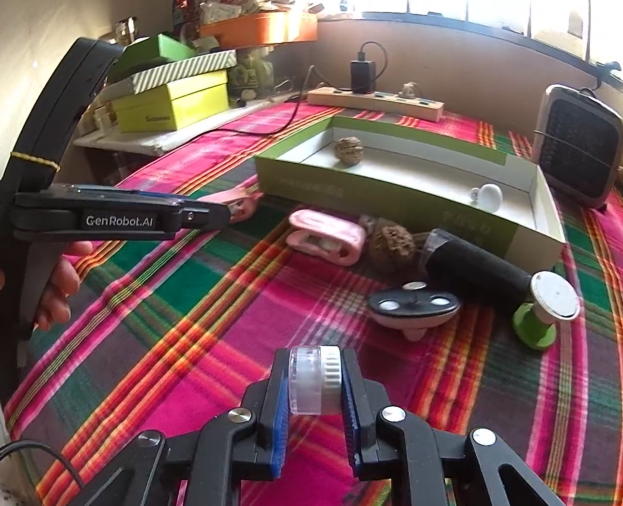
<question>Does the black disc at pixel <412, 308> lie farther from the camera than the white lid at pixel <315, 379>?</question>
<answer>yes</answer>
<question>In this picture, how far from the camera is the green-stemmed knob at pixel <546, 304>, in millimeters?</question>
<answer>112 mm</answer>
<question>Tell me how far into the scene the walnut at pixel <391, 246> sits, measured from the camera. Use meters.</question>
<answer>0.164 m</answer>
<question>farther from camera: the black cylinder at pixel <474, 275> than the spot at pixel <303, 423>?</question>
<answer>yes</answer>
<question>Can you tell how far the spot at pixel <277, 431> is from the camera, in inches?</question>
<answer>2.6 in</answer>
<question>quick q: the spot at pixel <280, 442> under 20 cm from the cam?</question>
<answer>yes</answer>
